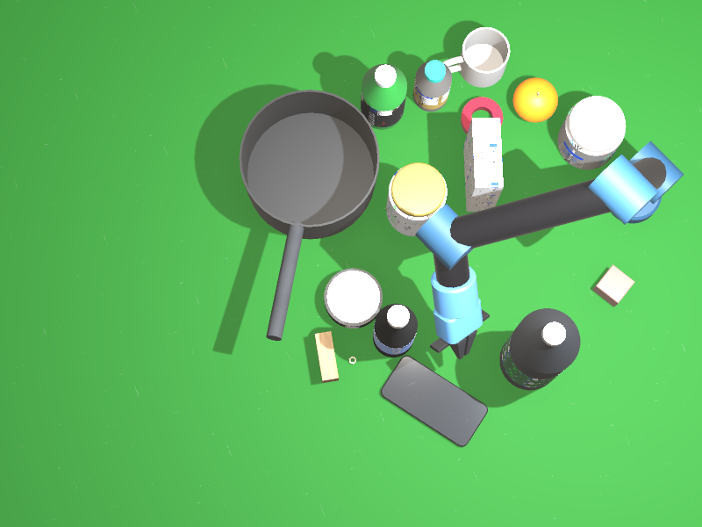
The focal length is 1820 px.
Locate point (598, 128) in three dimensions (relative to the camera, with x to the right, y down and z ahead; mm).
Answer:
(354, -192, 2595)

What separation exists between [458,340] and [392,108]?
352 mm

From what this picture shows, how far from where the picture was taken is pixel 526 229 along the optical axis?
91.66 inches

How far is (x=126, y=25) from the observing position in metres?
2.74

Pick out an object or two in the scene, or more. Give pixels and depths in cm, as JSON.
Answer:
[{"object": "jar", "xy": [414, 197], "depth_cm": 254.4}]

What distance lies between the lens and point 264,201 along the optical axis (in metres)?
2.69

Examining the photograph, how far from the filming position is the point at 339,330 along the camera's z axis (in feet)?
8.74

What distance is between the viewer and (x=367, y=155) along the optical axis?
2.70 metres

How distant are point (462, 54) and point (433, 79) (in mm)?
90

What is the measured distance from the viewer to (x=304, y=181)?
2697 millimetres

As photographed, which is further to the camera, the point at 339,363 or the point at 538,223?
the point at 339,363

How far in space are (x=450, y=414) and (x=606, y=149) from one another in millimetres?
442

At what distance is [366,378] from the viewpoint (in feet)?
8.71

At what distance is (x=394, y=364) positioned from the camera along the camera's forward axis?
8.719 feet

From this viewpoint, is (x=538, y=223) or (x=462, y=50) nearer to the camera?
(x=538, y=223)

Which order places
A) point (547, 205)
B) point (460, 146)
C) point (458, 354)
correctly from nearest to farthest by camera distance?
point (547, 205)
point (458, 354)
point (460, 146)

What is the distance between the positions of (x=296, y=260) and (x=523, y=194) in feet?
1.23

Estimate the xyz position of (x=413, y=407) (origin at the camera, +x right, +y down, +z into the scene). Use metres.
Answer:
(0.091, 0.209, 2.639)
